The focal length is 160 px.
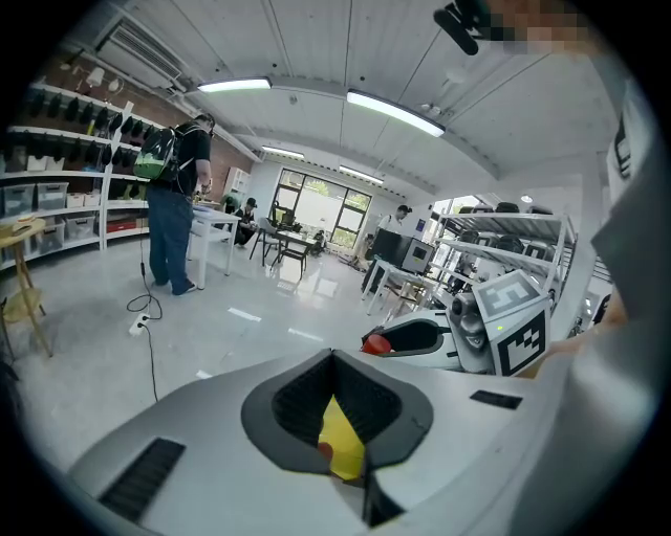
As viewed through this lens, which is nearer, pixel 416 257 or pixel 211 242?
pixel 416 257

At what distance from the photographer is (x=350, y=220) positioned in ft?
15.217

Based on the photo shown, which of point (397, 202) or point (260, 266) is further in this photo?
point (397, 202)

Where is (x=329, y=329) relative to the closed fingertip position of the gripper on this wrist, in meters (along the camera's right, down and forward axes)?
(-0.075, 0.650, 1.587)

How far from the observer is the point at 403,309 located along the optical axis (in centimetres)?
273.4

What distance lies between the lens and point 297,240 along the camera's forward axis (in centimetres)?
251.7

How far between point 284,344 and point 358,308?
1428mm

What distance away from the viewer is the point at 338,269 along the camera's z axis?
4.259 metres

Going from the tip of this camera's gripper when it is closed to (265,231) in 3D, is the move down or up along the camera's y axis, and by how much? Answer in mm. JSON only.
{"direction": "up", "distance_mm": 658}

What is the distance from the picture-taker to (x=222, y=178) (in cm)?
377.4

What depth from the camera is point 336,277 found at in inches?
137.91

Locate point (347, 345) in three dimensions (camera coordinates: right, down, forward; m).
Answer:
(0.121, 0.816, 1.515)

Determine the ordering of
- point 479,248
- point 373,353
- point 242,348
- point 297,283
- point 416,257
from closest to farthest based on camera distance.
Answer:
1. point 373,353
2. point 242,348
3. point 479,248
4. point 416,257
5. point 297,283

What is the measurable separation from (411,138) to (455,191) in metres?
1.784

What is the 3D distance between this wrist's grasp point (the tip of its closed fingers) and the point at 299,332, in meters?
1.534

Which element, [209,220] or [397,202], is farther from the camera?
[397,202]

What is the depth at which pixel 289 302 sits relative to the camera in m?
1.943

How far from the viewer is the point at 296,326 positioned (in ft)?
5.094

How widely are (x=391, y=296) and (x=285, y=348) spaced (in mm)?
2669

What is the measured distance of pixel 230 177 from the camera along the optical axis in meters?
3.965

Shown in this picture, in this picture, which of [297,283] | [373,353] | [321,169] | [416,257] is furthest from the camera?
[321,169]

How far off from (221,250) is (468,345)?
3.399m

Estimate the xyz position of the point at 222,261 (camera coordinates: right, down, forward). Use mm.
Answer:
(-1828, -88, 2245)

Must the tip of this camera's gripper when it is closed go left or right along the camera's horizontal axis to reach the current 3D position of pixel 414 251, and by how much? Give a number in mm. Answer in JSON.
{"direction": "right", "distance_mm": 1080}

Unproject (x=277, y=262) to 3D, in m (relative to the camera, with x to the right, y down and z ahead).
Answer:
(-1.201, -0.090, 3.136)

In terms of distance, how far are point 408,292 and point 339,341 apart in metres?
1.540

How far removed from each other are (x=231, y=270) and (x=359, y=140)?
3.360 metres
